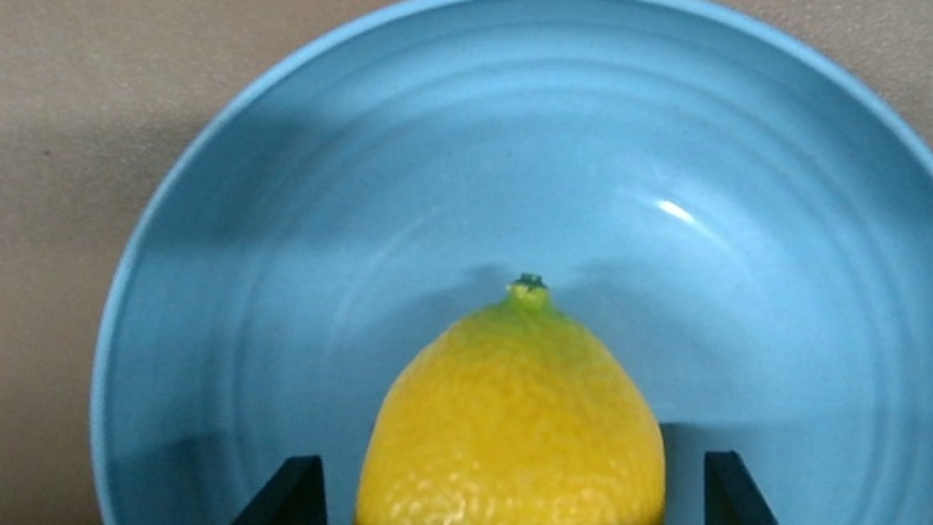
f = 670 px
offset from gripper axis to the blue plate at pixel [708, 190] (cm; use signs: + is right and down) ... [+4.4, -6.8]
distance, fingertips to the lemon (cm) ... 5.6
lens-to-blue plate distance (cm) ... 15.0
